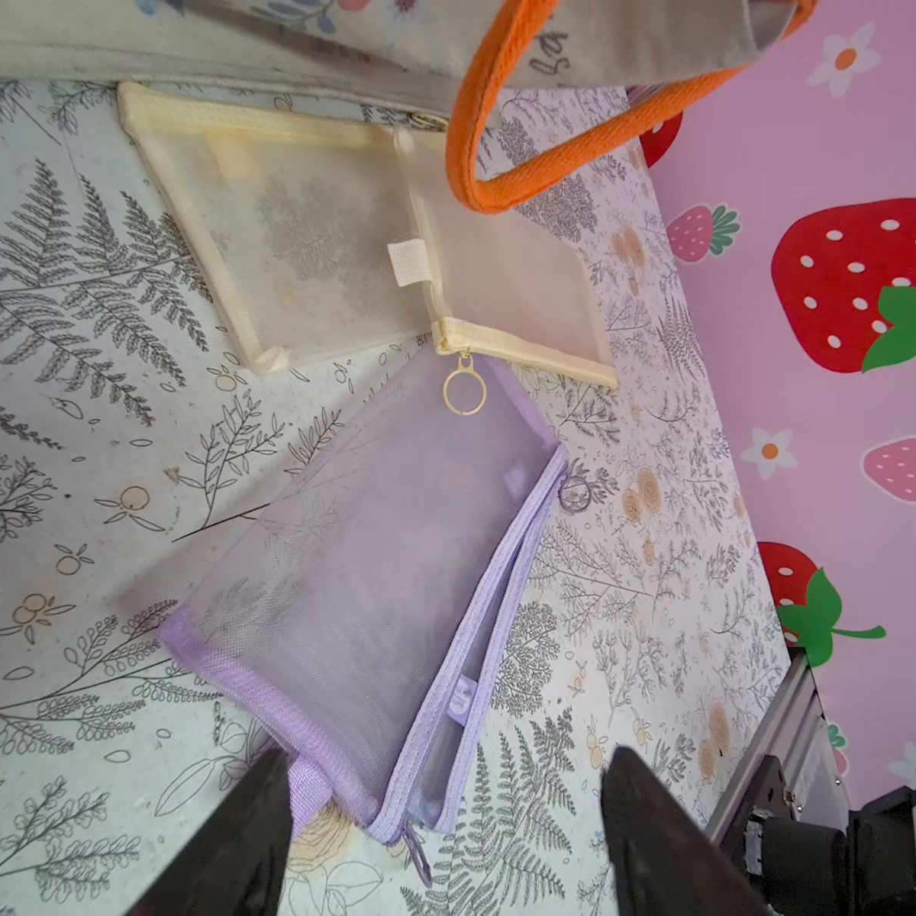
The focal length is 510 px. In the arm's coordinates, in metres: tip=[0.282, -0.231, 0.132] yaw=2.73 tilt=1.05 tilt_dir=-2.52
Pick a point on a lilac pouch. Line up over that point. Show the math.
Lilac pouch: at (348, 618)
Where the gripper would land: (222, 731)
Error right in the image: about 0.047 m
Error up in the image: about 0.040 m
Image right, in the arm's axes = (cos(yaw), sin(yaw)) = (cos(2.73), sin(2.73)) = (-0.916, 0.400)
Image up, in the arm's axes = (-sin(yaw), cos(yaw)) = (-0.400, -0.916)
Move = error right * image right + error up * image up = 0.047 * (-0.916, 0.400) + 0.040 * (-0.400, -0.916) = (-0.059, -0.018) m
Target = tip + move = (0.282, -0.231) + (-0.059, -0.018) = (0.223, -0.249) m
Length of the move = sqrt((-0.059)^2 + (-0.018)^2) = 0.062 m
Lined up to begin with (within 0.02 m)? 0.062 >= 0.02, so no
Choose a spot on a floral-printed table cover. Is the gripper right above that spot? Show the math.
Floral-printed table cover: at (17, 443)
Where the gripper would land: (222, 731)
Error right in the image: about -0.076 m
Error up in the image: about 0.080 m
Image right, in the arm's axes = (cos(yaw), sin(yaw)) = (cos(2.73), sin(2.73)) = (-0.916, 0.400)
Image up, in the arm's axes = (-sin(yaw), cos(yaw)) = (-0.400, -0.916)
Move = error right * image right + error up * image up = -0.076 * (-0.916, 0.400) + 0.080 * (-0.400, -0.916) = (0.038, -0.104) m
Target = tip + move = (0.282, -0.231) + (0.038, -0.104) = (0.320, -0.335) m
Length of the move = sqrt(0.038^2 + (-0.104)^2) = 0.111 m
Lined up (within 0.02 m)? 0.111 >= 0.02, so no
